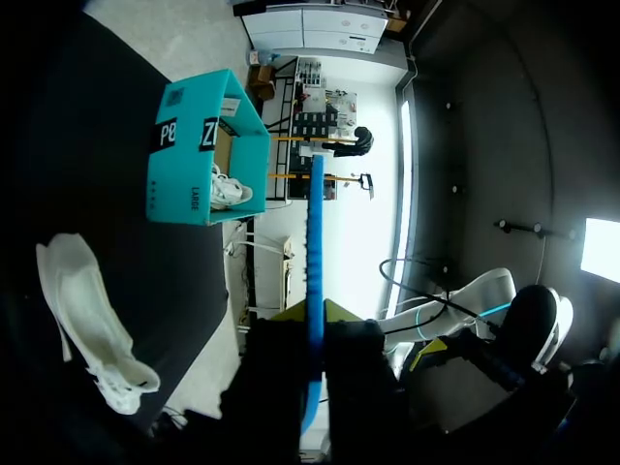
The spot at pixel (382, 90) is how far from the camera? Don't use digits. -> three hundred six centimetres
need distance the spot at pixel (239, 90) to the spot at pixel (200, 127)
Don't use digits. -> fifteen centimetres
From this vantage point, how far off is the spot at pixel (456, 108)? Don't use digits. -> two hundred forty-one centimetres
Camera distance of the spot at pixel (200, 127)? Don't use digits. -> twenty-seven centimetres
The spot at pixel (239, 90) vs the spot at pixel (266, 244): is the first one nearer the camera? Answer yes or no. -> yes
Checking: how far is the spot at pixel (263, 139) from my camera right now? Don't use digits. -> sixty-five centimetres
What's the range from the camera to the spot at pixel (288, 262)? Don't use digits. -> two hundred ninety-two centimetres
